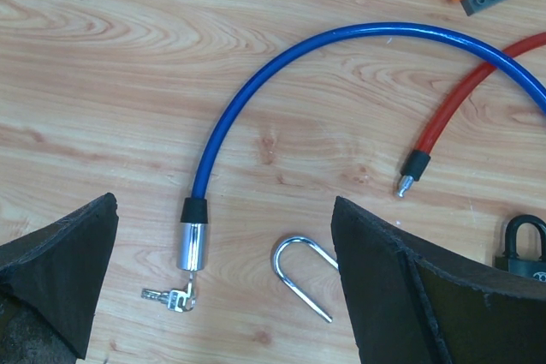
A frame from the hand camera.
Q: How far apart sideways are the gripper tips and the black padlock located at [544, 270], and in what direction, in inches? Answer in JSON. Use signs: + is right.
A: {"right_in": 10.8}
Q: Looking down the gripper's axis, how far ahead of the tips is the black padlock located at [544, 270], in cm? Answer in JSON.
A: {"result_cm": 4.7}
